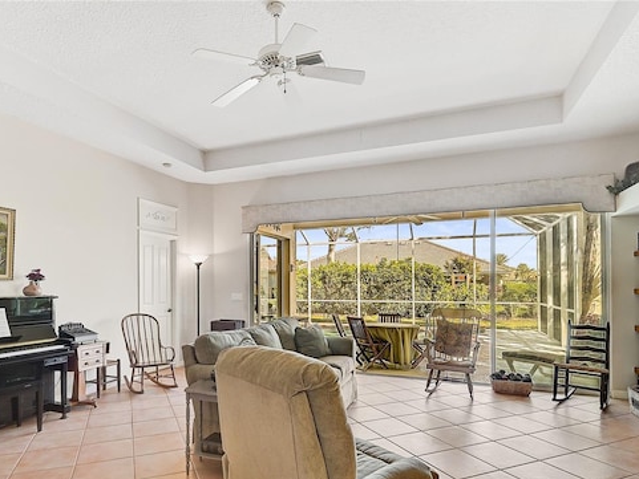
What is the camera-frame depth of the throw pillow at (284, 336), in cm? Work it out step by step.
Edge pixels: (279, 318), (295, 350)
True size across the line of sight ≈ 39.1 cm
Apparent size = sqrt((295 - 279)^2 + (350 - 318)^2) = 36 px
Focal length ≈ 440 px
Distance from the camera = focal length * true size / apparent size = 440 * 39.1 / 36 = 477.9 cm
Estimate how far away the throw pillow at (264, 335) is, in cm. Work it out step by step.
Edge pixels: (246, 329), (282, 348)
True size across the line of sight ≈ 38.5 cm
Apparent size = sqrt((282 - 246)^2 + (348 - 329)^2) = 41 px
Distance from the camera = focal length * true size / apparent size = 440 * 38.5 / 41 = 413.2 cm
